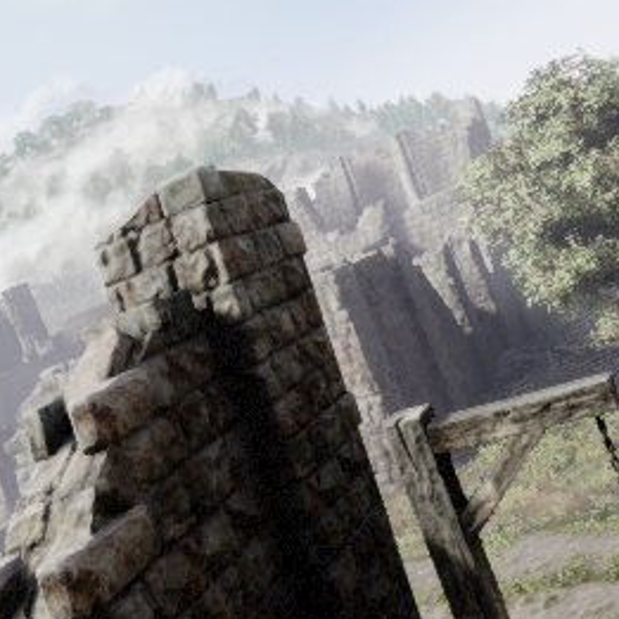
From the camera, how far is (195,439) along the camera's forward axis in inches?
237

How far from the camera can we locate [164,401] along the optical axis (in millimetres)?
5869

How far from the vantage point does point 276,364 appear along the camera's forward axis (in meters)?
6.77

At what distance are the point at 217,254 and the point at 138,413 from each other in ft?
5.18

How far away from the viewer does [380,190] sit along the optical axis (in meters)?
49.5

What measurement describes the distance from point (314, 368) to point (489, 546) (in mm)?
8577

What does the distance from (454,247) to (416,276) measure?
9738mm

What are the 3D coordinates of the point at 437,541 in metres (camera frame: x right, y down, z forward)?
(0.87, 1.52, 5.27)

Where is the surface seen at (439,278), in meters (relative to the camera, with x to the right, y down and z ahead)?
(5.06, -1.28, 28.86)

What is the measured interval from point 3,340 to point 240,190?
54.3 m

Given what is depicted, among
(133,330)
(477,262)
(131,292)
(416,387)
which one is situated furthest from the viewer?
(477,262)

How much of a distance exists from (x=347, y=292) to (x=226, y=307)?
13.5 metres

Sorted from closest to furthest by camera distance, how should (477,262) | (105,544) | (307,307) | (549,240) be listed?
(105,544)
(307,307)
(549,240)
(477,262)

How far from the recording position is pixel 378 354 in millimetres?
20426

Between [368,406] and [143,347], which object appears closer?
[143,347]

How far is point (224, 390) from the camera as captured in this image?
256 inches

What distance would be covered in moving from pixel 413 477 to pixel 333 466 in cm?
196

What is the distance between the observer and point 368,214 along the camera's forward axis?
131 feet

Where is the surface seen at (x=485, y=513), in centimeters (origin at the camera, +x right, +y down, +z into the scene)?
(117, 131, 514)

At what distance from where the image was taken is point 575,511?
1463cm

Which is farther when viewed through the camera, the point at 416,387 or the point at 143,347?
the point at 416,387

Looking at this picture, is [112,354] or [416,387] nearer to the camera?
[112,354]

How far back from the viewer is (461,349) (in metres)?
27.9
